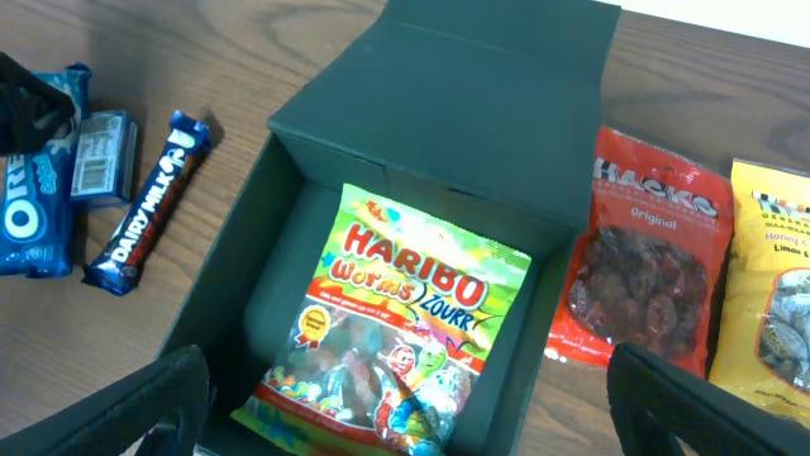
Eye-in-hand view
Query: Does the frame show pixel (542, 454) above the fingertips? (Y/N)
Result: N.
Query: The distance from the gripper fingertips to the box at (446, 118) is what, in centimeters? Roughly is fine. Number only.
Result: 22
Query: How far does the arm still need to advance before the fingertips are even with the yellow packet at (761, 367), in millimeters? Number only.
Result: 118
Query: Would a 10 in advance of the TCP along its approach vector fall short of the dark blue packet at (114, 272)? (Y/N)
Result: N.
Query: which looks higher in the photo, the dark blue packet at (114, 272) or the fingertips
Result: The dark blue packet at (114, 272).
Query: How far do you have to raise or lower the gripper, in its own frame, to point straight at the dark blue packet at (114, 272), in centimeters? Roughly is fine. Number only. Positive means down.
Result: 8
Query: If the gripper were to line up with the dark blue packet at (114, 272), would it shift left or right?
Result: left
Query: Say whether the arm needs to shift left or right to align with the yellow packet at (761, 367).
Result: right
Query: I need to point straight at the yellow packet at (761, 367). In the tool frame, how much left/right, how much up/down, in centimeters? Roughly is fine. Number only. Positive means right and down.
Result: (22, 11)
